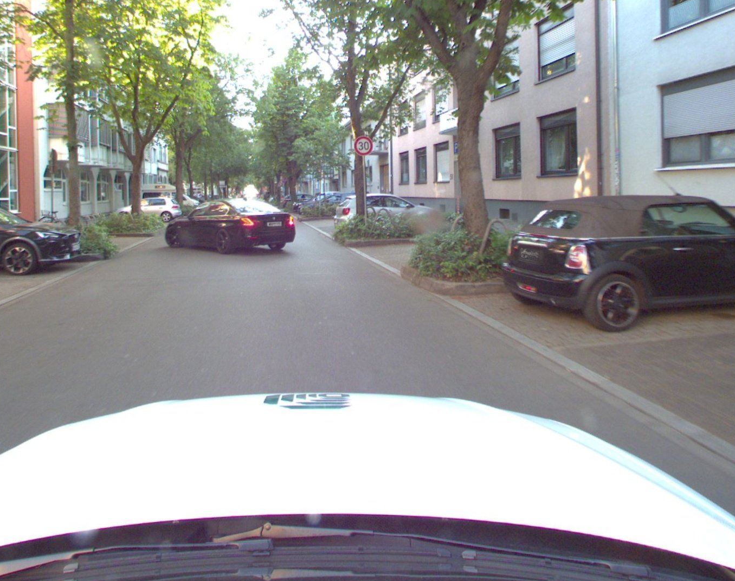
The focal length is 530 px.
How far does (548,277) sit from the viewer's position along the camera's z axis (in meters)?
6.36

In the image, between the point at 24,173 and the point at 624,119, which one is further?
the point at 24,173

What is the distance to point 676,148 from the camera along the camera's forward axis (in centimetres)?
1252

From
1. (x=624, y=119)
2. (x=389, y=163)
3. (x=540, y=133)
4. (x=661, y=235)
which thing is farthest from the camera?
(x=389, y=163)

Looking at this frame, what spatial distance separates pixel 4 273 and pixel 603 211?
36.4 ft

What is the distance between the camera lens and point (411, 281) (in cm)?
925

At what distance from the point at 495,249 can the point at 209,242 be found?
8.12 meters

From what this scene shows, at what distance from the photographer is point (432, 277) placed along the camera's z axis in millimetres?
8584

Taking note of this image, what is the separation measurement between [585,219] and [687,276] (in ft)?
3.96

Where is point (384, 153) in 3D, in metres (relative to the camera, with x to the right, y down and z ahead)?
(1.04, -9.60, 36.46)

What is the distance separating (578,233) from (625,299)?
0.85 metres

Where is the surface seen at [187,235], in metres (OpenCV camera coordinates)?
(-5.32, -1.60, 14.86)

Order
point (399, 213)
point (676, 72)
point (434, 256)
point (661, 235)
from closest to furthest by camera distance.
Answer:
point (661, 235)
point (434, 256)
point (676, 72)
point (399, 213)

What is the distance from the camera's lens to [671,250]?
6321mm

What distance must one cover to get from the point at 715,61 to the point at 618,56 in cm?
281

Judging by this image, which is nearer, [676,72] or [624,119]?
[676,72]

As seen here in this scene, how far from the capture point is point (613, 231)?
20.4ft

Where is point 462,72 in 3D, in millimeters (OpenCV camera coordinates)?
(1527, -3524, 8398)

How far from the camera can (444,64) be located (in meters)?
8.53

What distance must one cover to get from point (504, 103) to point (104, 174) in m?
29.4

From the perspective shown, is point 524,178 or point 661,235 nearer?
point 661,235

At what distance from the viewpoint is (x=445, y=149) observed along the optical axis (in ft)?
84.2

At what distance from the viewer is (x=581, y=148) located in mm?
15329
